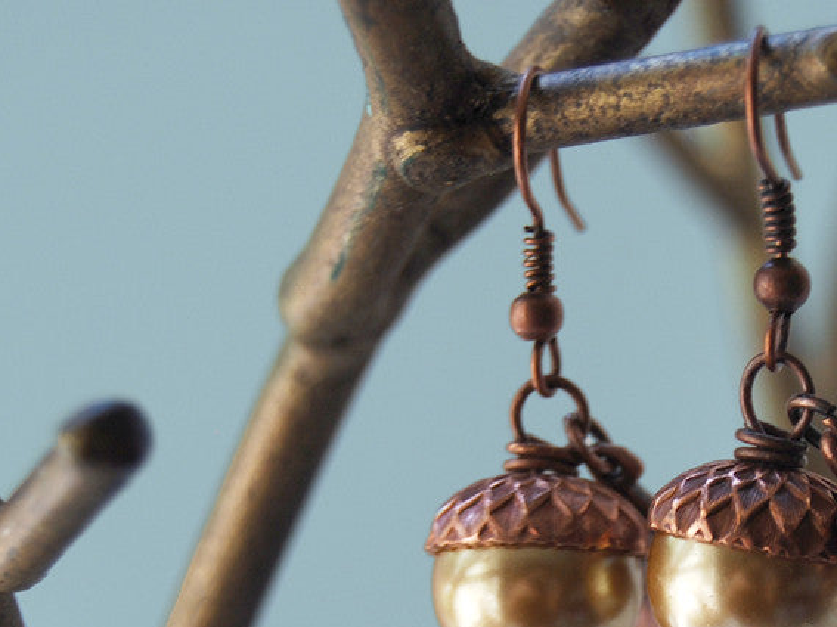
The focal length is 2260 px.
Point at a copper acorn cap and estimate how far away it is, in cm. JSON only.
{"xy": [538, 517], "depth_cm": 13.6}
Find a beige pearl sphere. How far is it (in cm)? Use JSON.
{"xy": [536, 610], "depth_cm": 13.5}
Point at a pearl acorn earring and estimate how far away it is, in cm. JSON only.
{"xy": [789, 518], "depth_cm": 13.0}
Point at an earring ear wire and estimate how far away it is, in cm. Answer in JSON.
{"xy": [524, 158], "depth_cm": 12.4}
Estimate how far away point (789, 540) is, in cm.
13.0
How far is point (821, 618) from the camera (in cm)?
13.1
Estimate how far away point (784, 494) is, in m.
0.131
